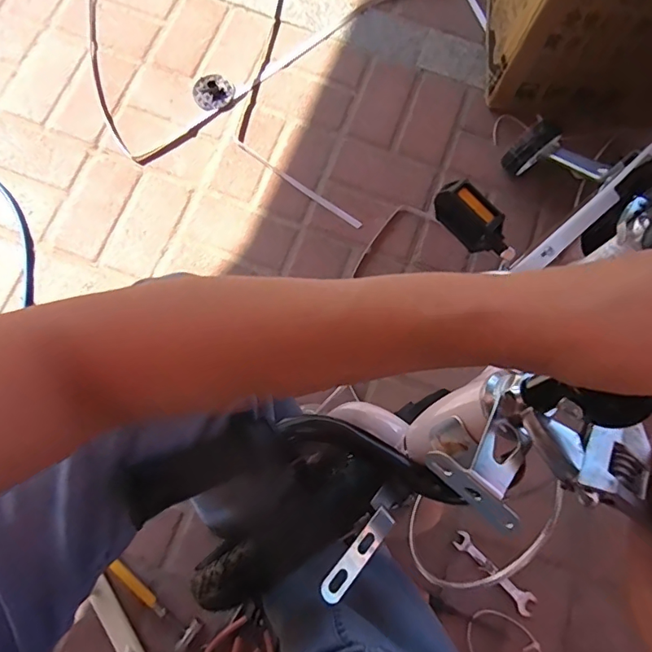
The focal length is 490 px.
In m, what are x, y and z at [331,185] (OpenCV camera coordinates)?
(0.010, -0.252, 0.870)

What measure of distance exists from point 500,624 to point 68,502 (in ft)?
2.25

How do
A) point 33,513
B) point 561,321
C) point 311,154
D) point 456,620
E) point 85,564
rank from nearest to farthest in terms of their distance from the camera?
point 561,321, point 33,513, point 85,564, point 456,620, point 311,154

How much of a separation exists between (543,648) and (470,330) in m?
0.76

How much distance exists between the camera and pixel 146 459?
0.33m

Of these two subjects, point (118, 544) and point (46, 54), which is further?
point (46, 54)

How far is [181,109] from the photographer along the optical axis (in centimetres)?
88.2

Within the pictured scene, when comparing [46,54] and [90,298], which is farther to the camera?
[46,54]

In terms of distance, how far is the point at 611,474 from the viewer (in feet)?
0.87

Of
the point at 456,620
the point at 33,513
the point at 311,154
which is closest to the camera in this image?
the point at 33,513

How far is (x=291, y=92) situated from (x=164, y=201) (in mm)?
313

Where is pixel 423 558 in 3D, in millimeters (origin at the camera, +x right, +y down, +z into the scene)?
(150, 359, 758)

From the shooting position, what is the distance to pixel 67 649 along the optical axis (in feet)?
2.28

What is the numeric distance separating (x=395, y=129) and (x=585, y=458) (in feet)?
2.52

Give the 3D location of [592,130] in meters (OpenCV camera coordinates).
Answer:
(0.487, -0.357, 0.893)

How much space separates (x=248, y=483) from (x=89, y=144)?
0.67 metres

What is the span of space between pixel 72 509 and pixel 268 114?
30.40 inches

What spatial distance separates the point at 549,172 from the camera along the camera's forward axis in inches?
34.87

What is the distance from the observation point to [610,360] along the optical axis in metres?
0.18

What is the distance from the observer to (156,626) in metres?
0.70

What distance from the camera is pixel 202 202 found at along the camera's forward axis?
0.85 metres

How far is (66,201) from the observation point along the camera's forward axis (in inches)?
33.17
